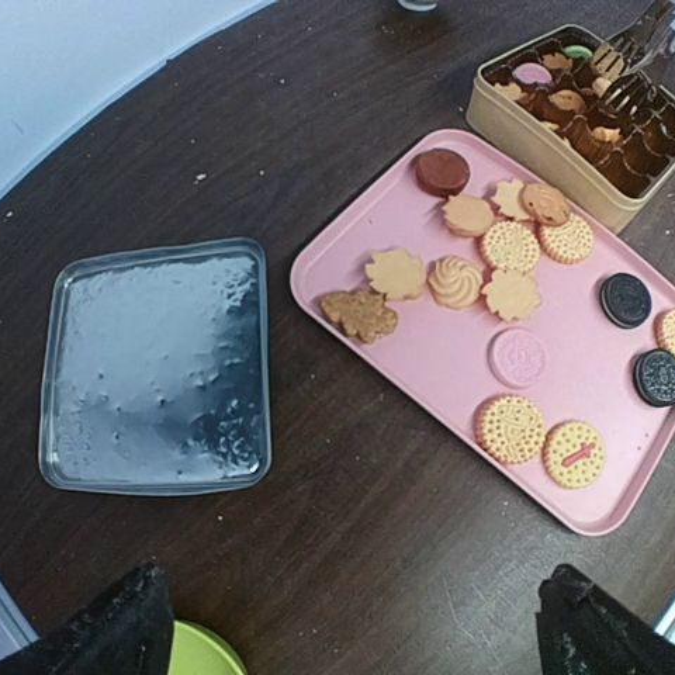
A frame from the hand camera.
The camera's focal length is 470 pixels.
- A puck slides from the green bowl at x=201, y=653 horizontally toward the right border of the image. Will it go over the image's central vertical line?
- yes
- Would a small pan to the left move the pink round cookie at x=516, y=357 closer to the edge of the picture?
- yes
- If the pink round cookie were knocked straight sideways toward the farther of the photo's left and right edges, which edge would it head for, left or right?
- left
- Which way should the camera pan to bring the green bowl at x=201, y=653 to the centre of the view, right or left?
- left
